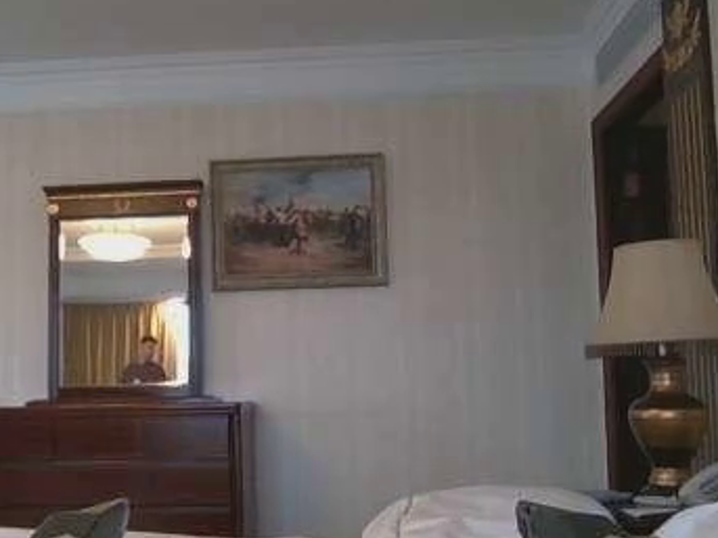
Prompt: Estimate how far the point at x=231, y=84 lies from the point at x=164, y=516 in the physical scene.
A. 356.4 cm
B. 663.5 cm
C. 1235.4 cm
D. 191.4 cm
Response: D.

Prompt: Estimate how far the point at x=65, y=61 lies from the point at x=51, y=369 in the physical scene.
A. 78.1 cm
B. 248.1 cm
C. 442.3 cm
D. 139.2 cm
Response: D.

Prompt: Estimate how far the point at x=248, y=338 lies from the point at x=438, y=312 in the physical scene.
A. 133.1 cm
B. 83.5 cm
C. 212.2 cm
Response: B.

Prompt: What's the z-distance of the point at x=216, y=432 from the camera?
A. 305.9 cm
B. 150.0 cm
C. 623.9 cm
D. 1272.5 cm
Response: A.

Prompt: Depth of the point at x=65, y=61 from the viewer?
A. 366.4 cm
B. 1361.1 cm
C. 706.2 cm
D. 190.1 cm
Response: A.

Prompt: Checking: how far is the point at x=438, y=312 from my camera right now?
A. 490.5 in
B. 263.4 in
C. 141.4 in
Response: C.

